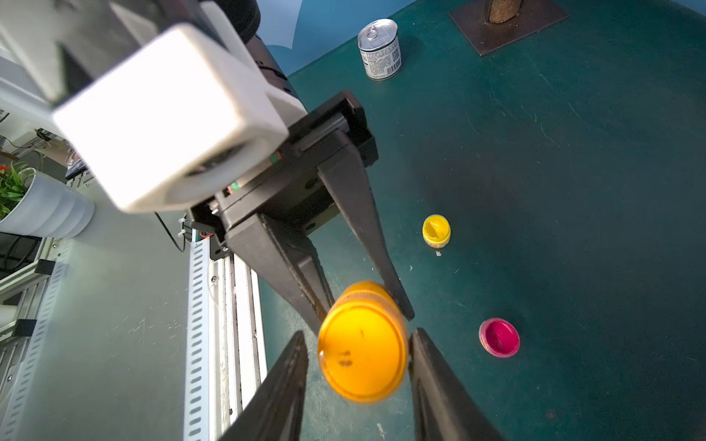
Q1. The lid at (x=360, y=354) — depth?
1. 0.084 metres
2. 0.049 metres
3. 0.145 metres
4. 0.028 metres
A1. 1

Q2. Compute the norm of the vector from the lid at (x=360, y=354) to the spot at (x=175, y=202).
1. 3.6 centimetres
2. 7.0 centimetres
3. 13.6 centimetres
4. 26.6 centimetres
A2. 2

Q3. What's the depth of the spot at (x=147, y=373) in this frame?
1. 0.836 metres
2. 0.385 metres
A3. 2

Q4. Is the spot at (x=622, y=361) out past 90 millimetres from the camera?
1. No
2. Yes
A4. 2

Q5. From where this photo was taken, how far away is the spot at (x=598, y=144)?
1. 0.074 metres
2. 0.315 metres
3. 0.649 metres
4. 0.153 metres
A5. 2

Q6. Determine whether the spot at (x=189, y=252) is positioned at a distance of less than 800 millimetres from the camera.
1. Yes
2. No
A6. 1

